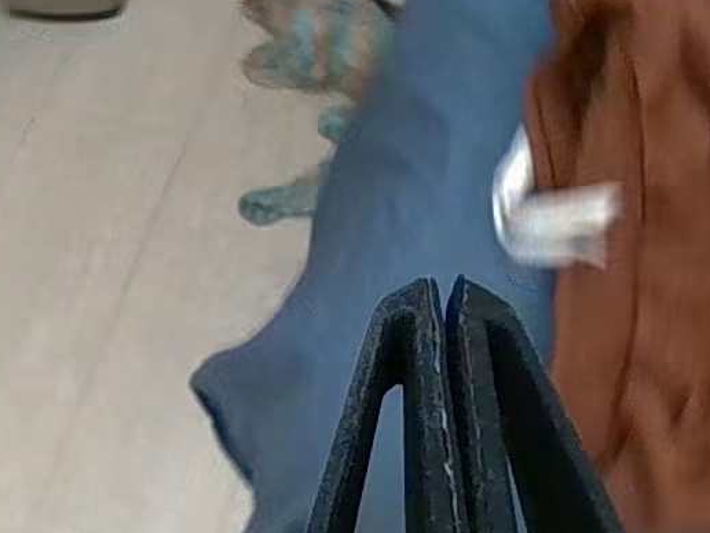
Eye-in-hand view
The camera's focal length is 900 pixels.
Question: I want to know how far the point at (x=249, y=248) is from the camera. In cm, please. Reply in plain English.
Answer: The distance from the camera to the point at (x=249, y=248) is 113.6cm.

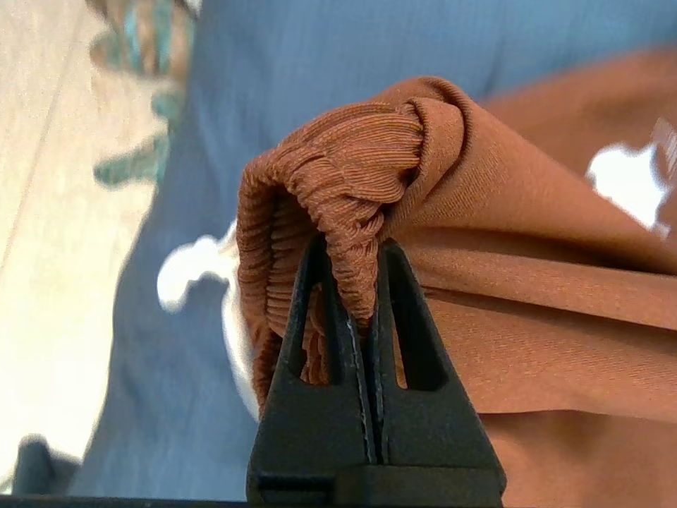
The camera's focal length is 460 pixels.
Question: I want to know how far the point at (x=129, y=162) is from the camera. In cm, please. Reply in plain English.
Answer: The distance from the camera to the point at (x=129, y=162) is 80.0cm.

